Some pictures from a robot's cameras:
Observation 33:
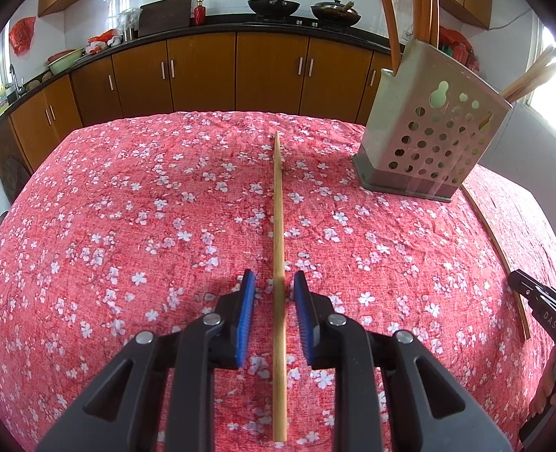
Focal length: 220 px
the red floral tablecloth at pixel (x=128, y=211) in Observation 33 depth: 0.151 metres
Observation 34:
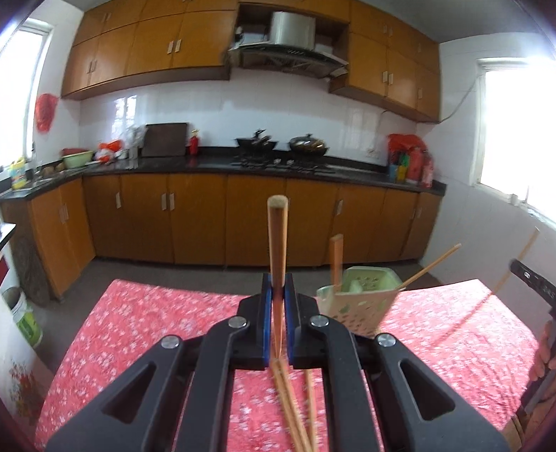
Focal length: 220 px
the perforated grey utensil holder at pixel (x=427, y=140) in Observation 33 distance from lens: 0.149 metres
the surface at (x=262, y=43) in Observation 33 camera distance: 0.859 metres
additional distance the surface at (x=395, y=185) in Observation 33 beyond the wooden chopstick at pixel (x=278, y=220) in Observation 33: 0.036 metres
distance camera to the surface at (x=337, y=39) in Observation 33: 0.841 metres
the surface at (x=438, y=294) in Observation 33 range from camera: 0.131 metres
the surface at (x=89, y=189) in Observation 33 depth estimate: 0.162 metres
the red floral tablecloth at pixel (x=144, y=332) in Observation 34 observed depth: 0.309 metres
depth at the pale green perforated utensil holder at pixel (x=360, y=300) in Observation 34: 0.295 metres
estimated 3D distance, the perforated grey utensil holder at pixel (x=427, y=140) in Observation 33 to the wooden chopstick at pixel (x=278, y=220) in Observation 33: 0.145 metres
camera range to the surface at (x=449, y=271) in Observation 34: 1.514 metres
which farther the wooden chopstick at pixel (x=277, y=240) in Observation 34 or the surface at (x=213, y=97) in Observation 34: the surface at (x=213, y=97) in Observation 34
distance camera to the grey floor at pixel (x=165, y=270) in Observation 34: 1.449 metres
